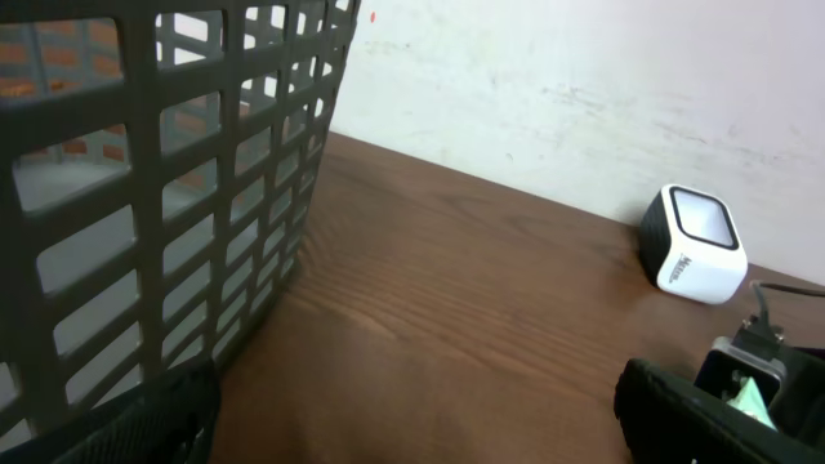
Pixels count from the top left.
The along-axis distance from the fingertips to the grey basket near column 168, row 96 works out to 41 millimeters.
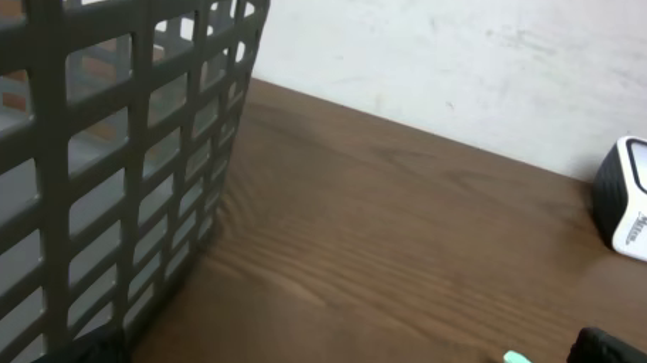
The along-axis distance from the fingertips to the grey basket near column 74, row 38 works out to 38 millimeters.
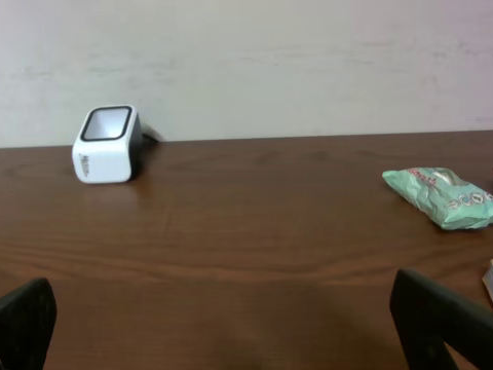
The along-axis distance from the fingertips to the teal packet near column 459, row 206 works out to 230 millimeters.
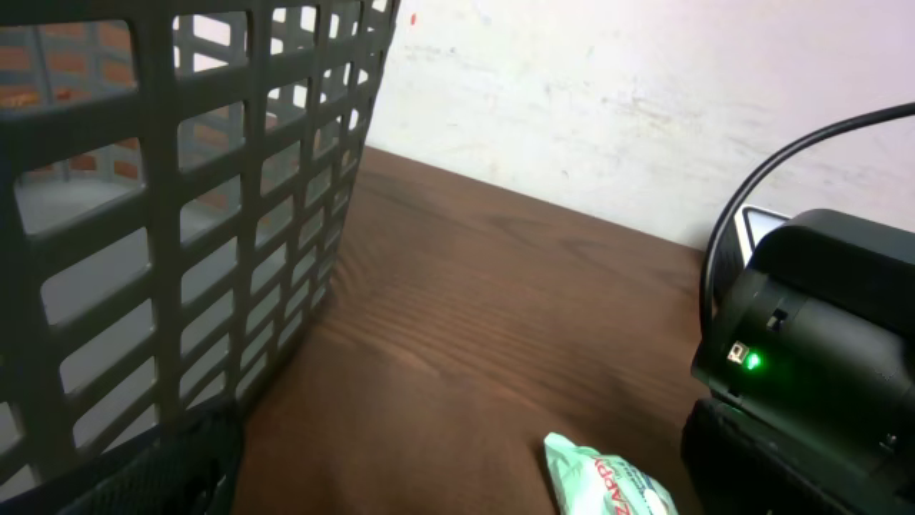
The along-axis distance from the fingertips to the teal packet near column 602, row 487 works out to 91 millimeters.
